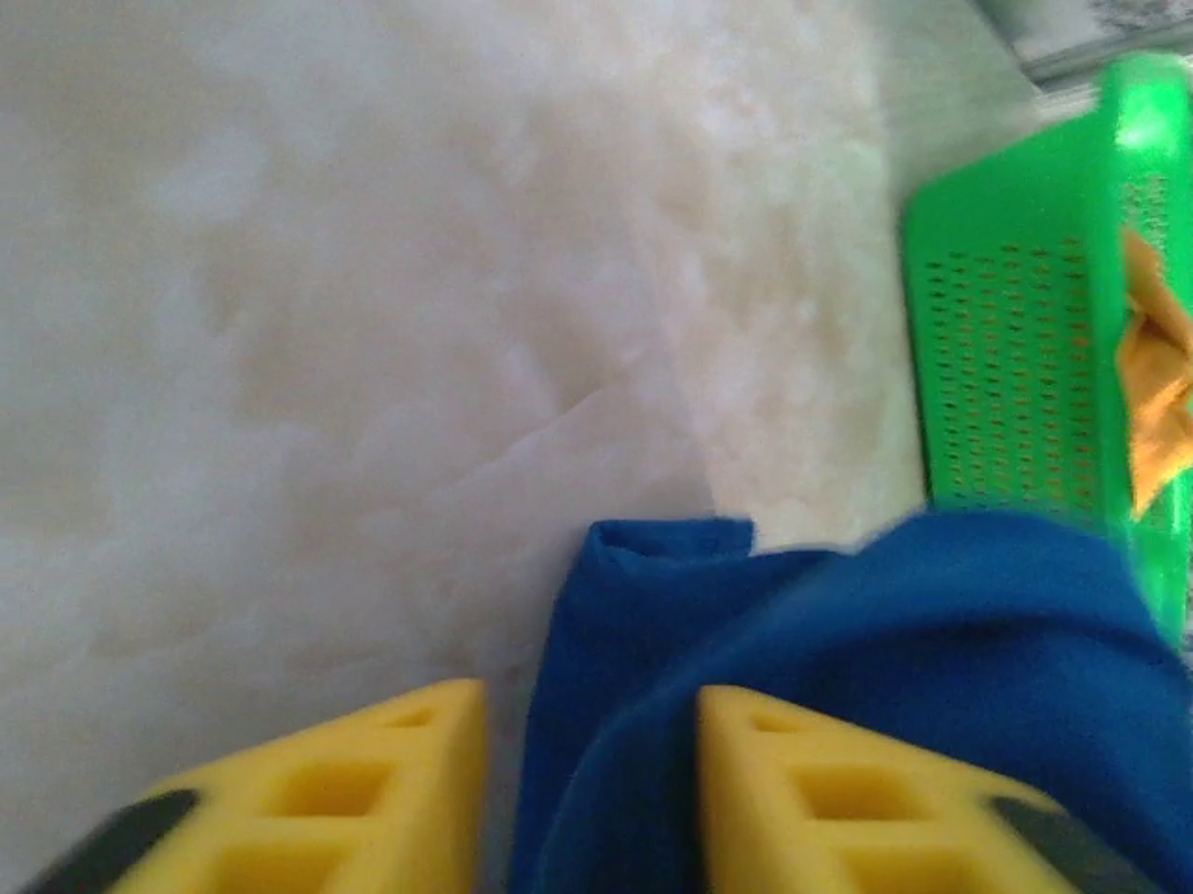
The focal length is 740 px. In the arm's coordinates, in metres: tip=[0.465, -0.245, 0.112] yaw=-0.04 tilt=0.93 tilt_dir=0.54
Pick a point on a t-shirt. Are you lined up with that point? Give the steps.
T-shirt: pixel (895, 652)
Where the gripper would land if lowered straight down: (590, 720)
Offset right in the image ≈ 0.022 m
Offset up in the image ≈ 0.010 m
Image right, in the arm's axes = (cos(yaw), sin(yaw)) = (cos(-0.04), sin(-0.04)) = (0.999, -0.040)
Image up, in the arm's axes = (-sin(yaw), cos(yaw)) = (0.040, 0.999)
Move = offset right × image right + offset up × image up = 0.022 × (0.999, -0.040) + 0.010 × (0.040, 0.999) = (0.022, 0.009) m
Target = tip + move = (0.465, -0.245) + (0.022, 0.009) = (0.487, -0.236) m
Distance to move = √(0.022² + 0.009²) = 0.024 m
Lined up (within 0.02 m)? 0.024 ≥ 0.02, so no
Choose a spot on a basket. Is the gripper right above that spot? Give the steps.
Basket: pixel (1016, 317)
Where the gripper would land if lowered straight down: (590, 720)
Offset right in the image ≈ 0.310 m
Offset up in the image ≈ 0.097 m
Image right, in the arm's axes = (cos(yaw), sin(yaw)) = (cos(-0.04), sin(-0.04)) = (0.999, -0.040)
Image up, in the arm's axes = (-sin(yaw), cos(yaw)) = (0.040, 0.999)
Move = offset right × image right + offset up × image up = 0.310 × (0.999, -0.040) + 0.097 × (0.040, 0.999) = (0.314, 0.085) m
Target = tip + move = (0.465, -0.245) + (0.314, 0.085) = (0.779, -0.160) m
Distance to move = √(0.314² + 0.085²) = 0.325 m
Lined up (within 0.02 m)? 0.325 ≥ 0.02, so no
